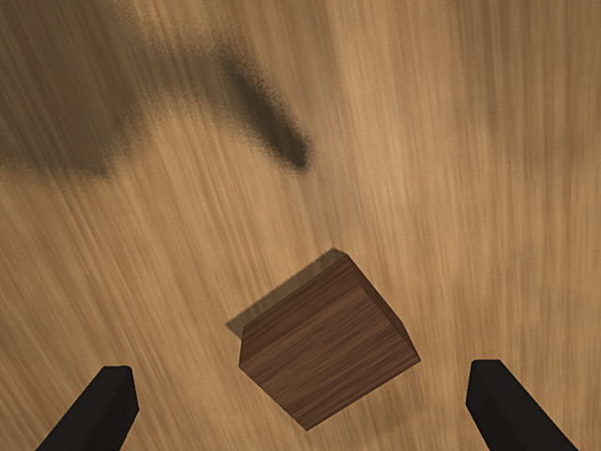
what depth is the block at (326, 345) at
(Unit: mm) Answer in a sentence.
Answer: The camera is separated from the block at (326, 345) by 214 millimetres.
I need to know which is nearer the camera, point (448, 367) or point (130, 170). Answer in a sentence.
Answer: For point (448, 367) versus point (130, 170), closer to the camera is point (130, 170).
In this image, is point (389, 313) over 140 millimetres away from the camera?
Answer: yes
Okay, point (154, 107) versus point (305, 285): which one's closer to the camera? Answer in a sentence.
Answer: Between point (305, 285) and point (154, 107), the nearer to the camera turns out to be point (154, 107).
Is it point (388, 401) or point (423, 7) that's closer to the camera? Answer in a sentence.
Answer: For point (388, 401) versus point (423, 7), closer to the camera is point (423, 7).
